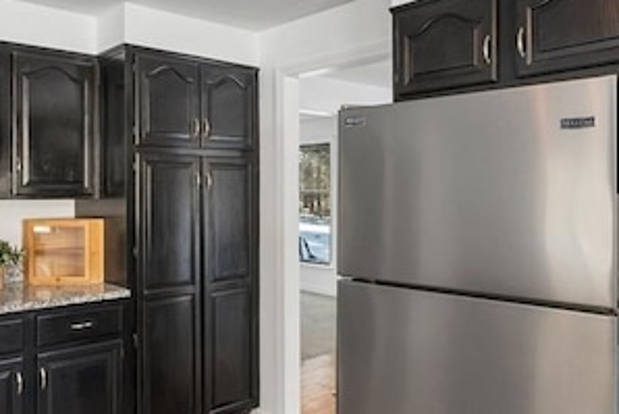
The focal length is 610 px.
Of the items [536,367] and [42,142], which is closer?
[536,367]

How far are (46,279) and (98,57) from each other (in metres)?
1.29

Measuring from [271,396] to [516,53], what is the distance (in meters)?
2.49

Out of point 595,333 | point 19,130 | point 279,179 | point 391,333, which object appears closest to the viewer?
point 595,333

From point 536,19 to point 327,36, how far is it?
145cm

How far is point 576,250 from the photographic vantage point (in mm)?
1685

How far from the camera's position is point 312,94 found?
6.34 m

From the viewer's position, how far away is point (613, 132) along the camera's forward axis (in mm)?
1643

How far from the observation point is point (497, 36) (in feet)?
7.57

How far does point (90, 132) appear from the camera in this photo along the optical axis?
3.26 m

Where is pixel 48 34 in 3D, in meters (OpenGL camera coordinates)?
(-1.45, 0.96, -3.17)

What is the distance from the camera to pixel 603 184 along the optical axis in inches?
65.1

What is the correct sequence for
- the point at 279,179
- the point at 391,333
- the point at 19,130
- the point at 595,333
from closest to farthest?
the point at 595,333 < the point at 391,333 < the point at 19,130 < the point at 279,179

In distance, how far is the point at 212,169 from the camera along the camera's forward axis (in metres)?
3.54

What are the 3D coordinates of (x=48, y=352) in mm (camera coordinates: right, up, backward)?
(-1268, -703, -2817)

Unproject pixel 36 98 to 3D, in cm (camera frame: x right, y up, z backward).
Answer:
(-146, 58, -303)

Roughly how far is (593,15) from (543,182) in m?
0.73

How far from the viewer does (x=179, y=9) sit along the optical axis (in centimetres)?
328

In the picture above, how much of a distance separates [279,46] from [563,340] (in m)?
2.56

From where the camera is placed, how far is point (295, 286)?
3.84 metres

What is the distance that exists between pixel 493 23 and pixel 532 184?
32.5 inches

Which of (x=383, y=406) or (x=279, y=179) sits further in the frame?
(x=279, y=179)

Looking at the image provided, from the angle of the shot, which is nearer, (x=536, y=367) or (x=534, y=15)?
(x=536, y=367)
